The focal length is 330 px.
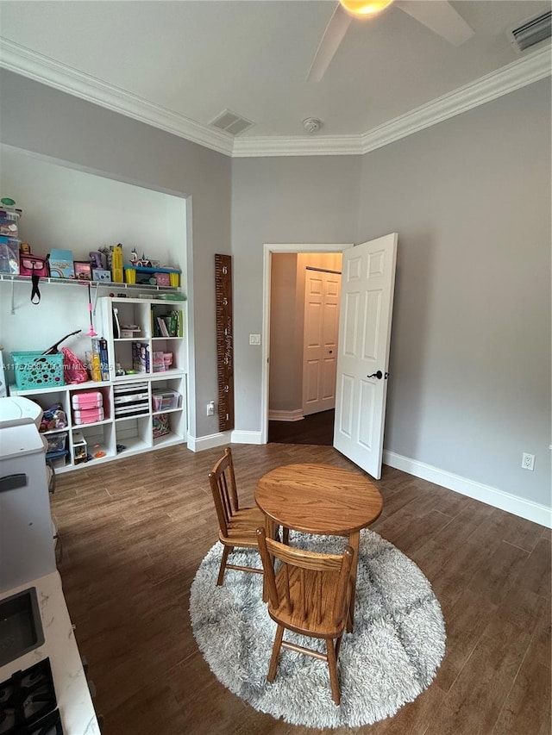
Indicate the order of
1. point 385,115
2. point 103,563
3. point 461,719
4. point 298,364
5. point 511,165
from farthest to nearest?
point 298,364, point 385,115, point 511,165, point 103,563, point 461,719

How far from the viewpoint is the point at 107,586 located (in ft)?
5.74

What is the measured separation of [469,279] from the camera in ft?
8.50

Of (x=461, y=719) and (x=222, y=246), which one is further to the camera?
(x=222, y=246)

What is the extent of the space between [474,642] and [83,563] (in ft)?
6.73

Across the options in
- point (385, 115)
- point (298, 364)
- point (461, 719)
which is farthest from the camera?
point (298, 364)

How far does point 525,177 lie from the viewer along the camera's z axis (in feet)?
7.45

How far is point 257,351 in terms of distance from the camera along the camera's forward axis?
3545 millimetres

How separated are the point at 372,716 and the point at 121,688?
0.96m

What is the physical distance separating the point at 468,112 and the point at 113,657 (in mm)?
3981

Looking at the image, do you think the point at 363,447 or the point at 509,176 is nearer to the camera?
the point at 509,176

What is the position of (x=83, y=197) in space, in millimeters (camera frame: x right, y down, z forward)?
(-1821, -1605, 3125)

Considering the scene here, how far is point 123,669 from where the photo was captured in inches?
53.3

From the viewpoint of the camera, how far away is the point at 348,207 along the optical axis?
3.29 metres

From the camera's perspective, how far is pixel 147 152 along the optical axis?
9.15 feet

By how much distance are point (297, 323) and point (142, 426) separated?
7.75 feet

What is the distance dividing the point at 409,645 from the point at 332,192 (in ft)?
11.4

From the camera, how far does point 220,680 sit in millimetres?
1323

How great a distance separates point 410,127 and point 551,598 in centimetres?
346

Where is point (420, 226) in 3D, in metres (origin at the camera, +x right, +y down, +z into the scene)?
(1.25, -1.22, 2.86)

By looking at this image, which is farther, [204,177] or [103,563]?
[204,177]

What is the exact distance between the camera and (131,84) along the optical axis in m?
2.44

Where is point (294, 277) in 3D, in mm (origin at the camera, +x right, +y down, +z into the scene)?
(249, -1202, 4434)
